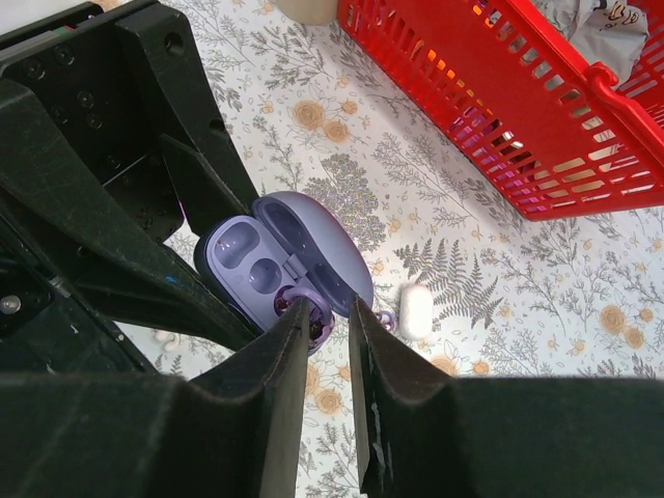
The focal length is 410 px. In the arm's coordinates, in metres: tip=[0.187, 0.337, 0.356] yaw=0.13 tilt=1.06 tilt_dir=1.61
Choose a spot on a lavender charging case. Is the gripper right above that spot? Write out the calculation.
Lavender charging case: pixel (294, 244)
Where the gripper would land: (323, 307)
Gap right in the image ≈ -0.013 m
Gap up in the image ≈ 0.024 m
Image right, in the arm's axes = (cos(yaw), sin(yaw)) = (cos(0.13), sin(0.13)) = (0.992, 0.130)
Image up, in the arm's axes = (-sin(yaw), cos(yaw)) = (-0.130, 0.992)
Move = gap right × image right + gap up × image up = -0.013 × (0.992, 0.130) + 0.024 × (-0.130, 0.992) = (-0.016, 0.022) m
New position = tip + move = (0.187, 0.337) + (-0.016, 0.022) = (0.171, 0.359) m
Distance to move = √((-0.016)² + 0.022²) = 0.027 m
Lined up (within 0.02 m)? 0.027 ≥ 0.02, so no
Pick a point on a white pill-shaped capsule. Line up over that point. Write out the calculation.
White pill-shaped capsule: pixel (416, 316)
Where the gripper would land: (323, 307)
Gap right in the image ≈ 0.153 m
Gap up in the image ≈ 0.004 m
Image right, in the arm's axes = (cos(yaw), sin(yaw)) = (cos(0.13), sin(0.13)) = (0.992, 0.130)
Image up, in the arm's axes = (-sin(yaw), cos(yaw)) = (-0.130, 0.992)
Move = gap right × image right + gap up × image up = 0.153 × (0.992, 0.130) + 0.004 × (-0.130, 0.992) = (0.151, 0.024) m
New position = tip + move = (0.187, 0.337) + (0.151, 0.024) = (0.338, 0.361) m
Distance to move = √(0.151² + 0.024²) = 0.153 m
Lined up before moving (within 0.02 m)? 0.153 ≥ 0.02, so no
